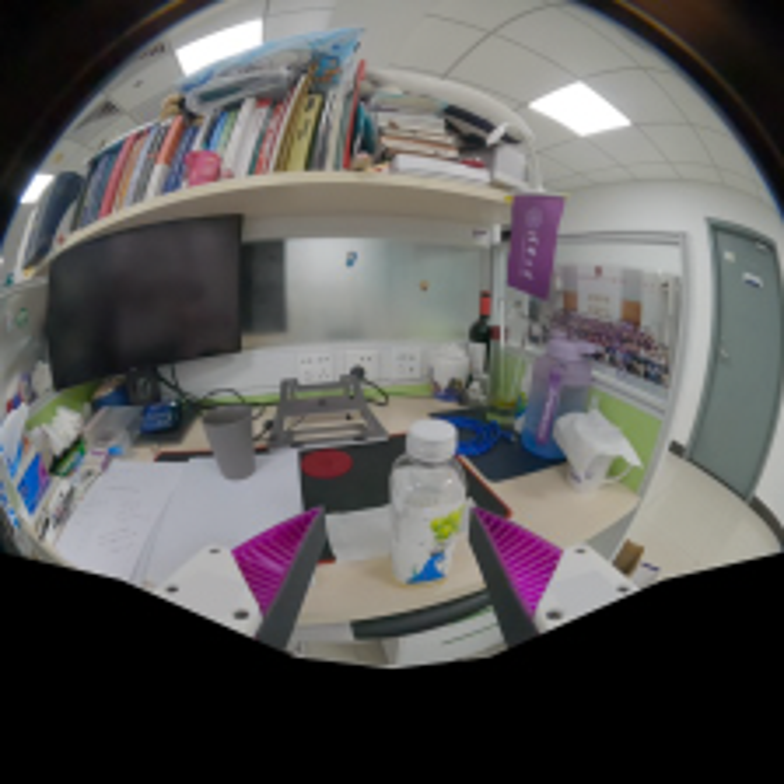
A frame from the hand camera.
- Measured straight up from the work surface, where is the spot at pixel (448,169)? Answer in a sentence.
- It's 0.517 m up.
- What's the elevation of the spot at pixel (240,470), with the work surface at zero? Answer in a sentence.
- It's 0.027 m up.
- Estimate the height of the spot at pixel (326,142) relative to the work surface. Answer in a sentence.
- Its height is 0.576 m.
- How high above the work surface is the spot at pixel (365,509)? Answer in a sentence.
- Its height is 0.000 m.
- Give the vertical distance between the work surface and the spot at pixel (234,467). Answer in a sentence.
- It's 0.036 m up.
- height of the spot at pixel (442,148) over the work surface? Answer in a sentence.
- It's 0.572 m up.
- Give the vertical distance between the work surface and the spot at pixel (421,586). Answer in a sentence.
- Its height is 0.000 m.
